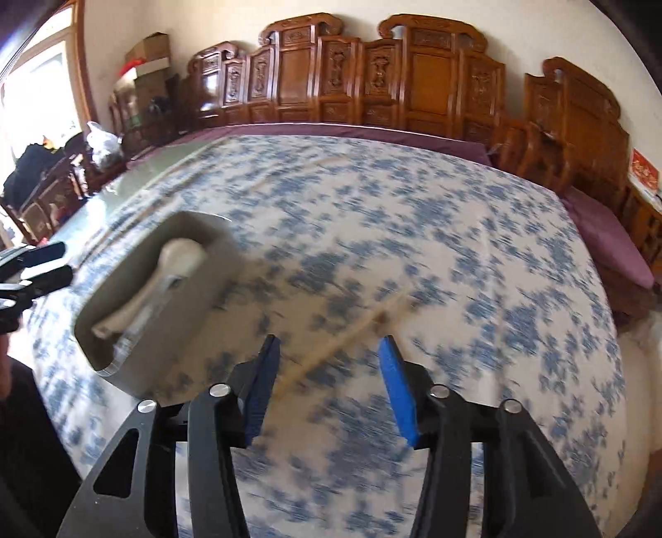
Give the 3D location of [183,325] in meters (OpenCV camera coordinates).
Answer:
(-0.137, 0.043, 0.209)

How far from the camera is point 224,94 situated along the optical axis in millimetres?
1243

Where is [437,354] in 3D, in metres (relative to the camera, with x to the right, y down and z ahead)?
(0.093, 0.064, 0.199)

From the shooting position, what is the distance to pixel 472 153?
812 millimetres

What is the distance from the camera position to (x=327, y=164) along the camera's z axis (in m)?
0.459

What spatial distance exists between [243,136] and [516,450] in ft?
2.797

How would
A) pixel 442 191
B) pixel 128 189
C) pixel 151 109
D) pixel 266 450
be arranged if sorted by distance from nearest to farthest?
pixel 266 450
pixel 442 191
pixel 128 189
pixel 151 109

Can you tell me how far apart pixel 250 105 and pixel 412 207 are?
1431 mm

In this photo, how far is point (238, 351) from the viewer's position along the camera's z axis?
0.688 ft

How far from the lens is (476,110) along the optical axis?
2.669 feet

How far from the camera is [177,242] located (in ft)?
0.855

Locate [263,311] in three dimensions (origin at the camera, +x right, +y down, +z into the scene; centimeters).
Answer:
(-6.3, 3.1, 23.8)

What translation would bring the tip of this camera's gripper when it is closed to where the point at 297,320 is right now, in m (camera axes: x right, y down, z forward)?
(-0.030, 0.001, 0.101)

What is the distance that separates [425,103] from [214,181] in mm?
1010

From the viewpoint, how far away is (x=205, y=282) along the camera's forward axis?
22.6cm

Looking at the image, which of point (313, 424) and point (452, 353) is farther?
point (452, 353)

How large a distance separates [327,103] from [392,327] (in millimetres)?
1279

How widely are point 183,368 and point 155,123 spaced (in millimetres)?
1962

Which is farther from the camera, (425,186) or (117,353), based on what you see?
(425,186)

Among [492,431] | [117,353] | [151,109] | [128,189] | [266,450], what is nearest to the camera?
[492,431]

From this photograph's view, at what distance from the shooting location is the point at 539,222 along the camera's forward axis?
32.7cm

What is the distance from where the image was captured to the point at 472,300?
0.233m

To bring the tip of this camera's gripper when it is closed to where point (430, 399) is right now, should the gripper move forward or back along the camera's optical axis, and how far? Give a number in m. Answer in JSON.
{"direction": "back", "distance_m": 0.060}

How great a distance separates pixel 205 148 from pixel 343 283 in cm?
67.2

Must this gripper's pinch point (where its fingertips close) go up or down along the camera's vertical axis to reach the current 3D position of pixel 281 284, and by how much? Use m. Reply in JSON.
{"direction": "up", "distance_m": 0.032}

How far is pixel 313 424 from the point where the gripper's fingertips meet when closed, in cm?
8.1

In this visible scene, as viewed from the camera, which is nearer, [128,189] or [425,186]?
[425,186]
